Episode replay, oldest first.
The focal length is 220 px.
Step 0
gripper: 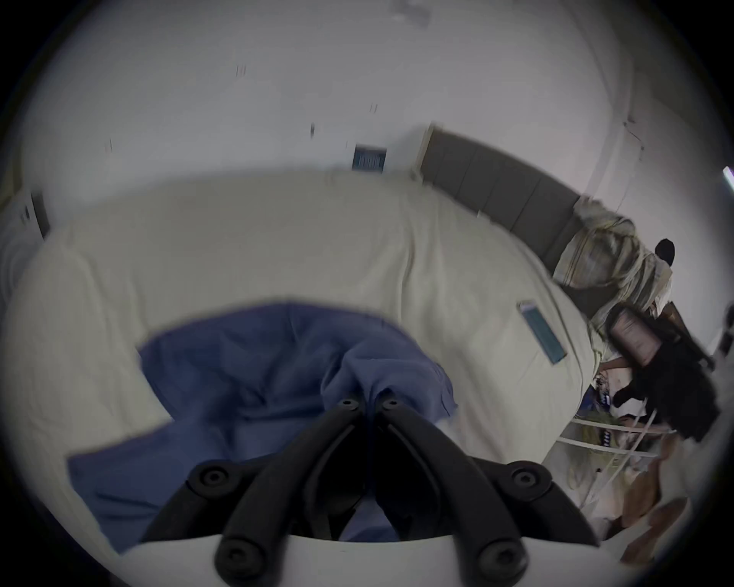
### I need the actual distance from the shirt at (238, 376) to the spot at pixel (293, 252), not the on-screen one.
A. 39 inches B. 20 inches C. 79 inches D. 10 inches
D.

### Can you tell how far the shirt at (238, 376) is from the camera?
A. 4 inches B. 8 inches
B.

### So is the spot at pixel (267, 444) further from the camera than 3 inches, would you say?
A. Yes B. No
A.

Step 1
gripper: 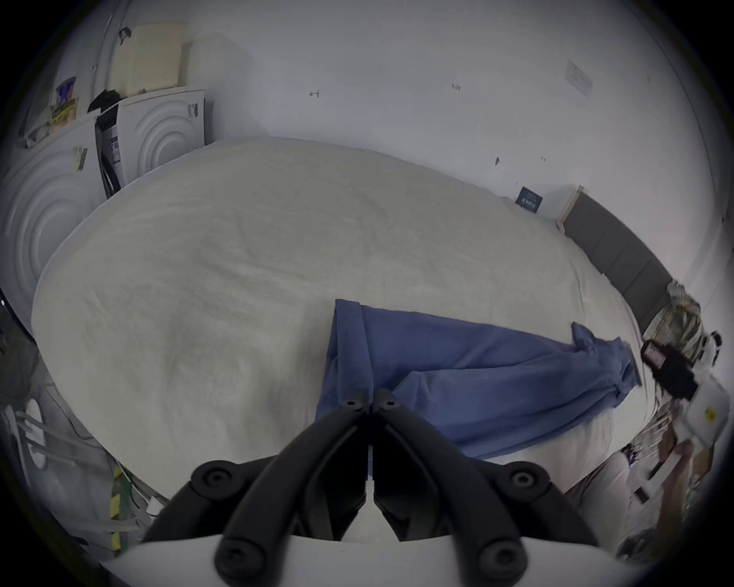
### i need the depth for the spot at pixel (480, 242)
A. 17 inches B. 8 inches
A.

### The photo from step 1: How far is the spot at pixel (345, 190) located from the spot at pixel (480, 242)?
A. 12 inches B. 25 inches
A.

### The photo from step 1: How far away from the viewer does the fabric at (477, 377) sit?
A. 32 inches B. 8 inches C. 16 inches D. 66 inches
B.

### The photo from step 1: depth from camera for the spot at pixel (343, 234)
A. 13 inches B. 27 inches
A.

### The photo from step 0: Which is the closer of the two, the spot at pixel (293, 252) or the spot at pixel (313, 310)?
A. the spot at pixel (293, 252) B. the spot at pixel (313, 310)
B.

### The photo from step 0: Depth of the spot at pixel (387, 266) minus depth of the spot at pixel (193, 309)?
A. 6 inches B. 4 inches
A.

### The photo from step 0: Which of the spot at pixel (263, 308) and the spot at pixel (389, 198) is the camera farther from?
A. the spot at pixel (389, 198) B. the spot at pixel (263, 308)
A.

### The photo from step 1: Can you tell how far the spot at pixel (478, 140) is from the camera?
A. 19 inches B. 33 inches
B.

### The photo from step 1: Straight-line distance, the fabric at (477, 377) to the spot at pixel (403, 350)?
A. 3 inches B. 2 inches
A.

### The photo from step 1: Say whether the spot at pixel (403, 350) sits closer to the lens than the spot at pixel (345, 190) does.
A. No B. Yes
B.

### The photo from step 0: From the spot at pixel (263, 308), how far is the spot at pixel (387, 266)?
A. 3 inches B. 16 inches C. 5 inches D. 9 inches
D.

